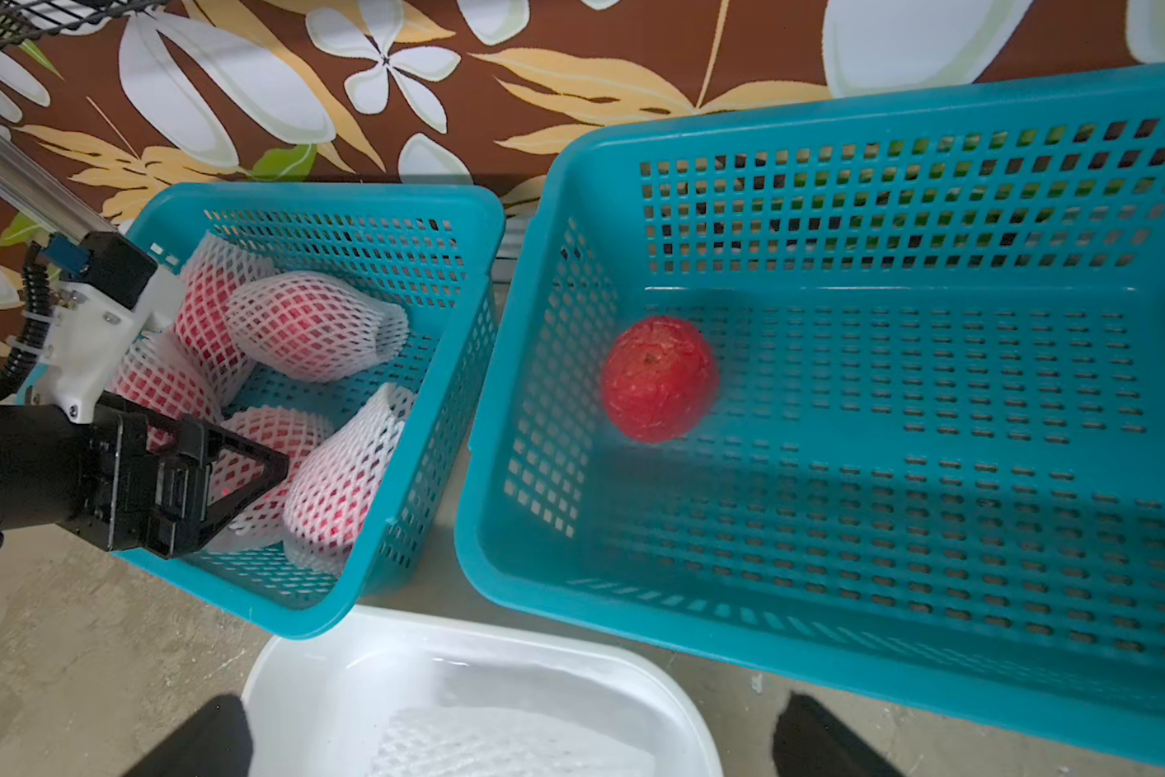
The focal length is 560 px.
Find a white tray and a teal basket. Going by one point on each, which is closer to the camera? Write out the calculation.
White tray: pixel (326, 689), depth: about 34.3 cm
Teal basket: pixel (975, 504), depth: about 28.2 cm
Depths: 28.2 < 34.3
Closer to the camera: teal basket
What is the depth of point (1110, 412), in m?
0.279
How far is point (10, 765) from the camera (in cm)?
41.3
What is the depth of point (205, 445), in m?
0.284
